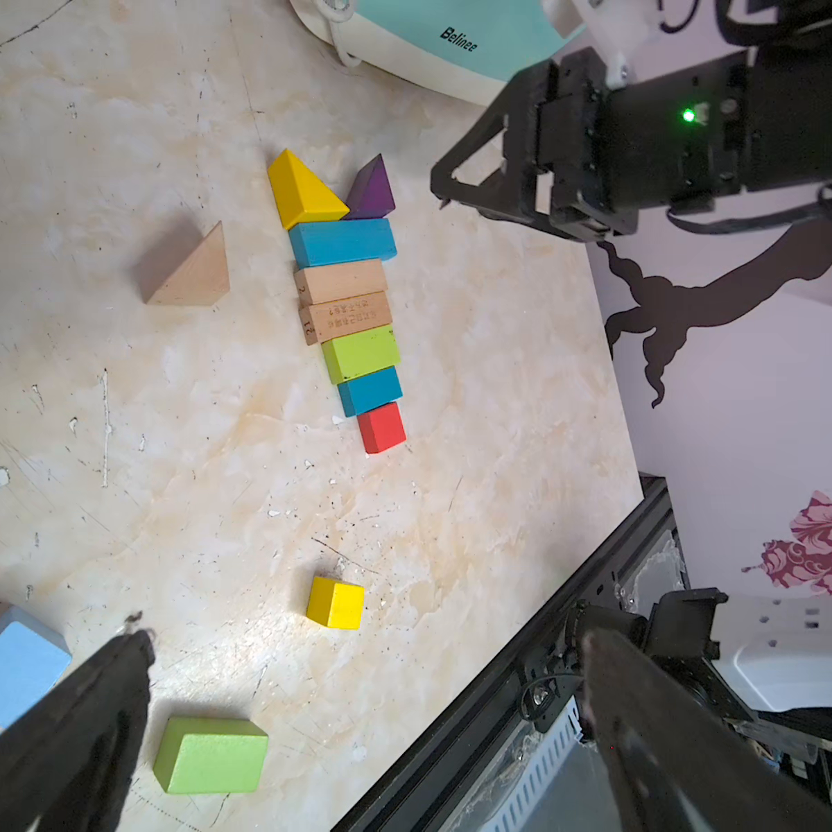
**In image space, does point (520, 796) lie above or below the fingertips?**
Below

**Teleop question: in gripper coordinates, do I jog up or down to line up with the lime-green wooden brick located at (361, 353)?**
Down

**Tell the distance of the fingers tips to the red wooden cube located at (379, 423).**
Approximately 25.3 centimetres

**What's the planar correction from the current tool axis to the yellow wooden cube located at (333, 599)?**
Left by 1.5 centimetres, then down by 14.9 centimetres

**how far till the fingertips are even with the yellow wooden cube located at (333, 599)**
Approximately 14.5 centimetres

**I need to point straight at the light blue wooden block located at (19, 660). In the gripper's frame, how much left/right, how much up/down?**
Left by 13.9 centimetres, then down by 8.7 centimetres

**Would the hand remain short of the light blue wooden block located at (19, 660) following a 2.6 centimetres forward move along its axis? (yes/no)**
Yes

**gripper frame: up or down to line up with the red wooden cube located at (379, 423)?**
Down

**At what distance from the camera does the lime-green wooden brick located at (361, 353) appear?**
Approximately 34.3 centimetres

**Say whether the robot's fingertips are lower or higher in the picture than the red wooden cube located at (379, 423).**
Lower

